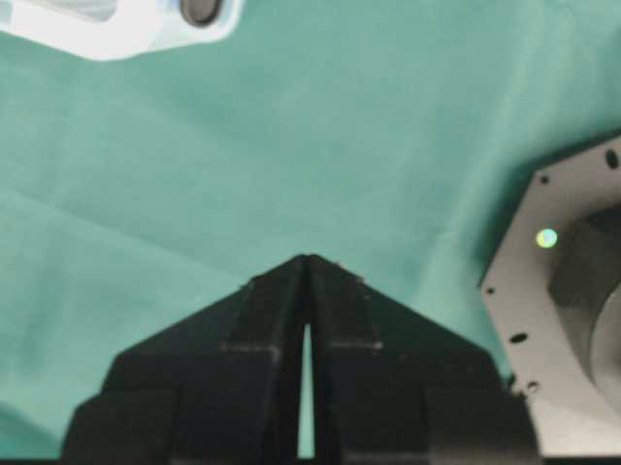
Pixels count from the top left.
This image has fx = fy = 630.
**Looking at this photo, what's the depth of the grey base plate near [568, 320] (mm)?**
374 millimetres

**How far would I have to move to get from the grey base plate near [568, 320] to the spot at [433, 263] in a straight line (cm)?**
9.3 centimetres

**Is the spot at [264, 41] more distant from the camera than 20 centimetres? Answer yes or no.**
yes

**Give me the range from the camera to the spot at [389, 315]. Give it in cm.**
10.6 centimetres

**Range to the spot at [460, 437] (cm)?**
7.8 centimetres

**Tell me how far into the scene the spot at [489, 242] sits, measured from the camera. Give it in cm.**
41.1 centimetres

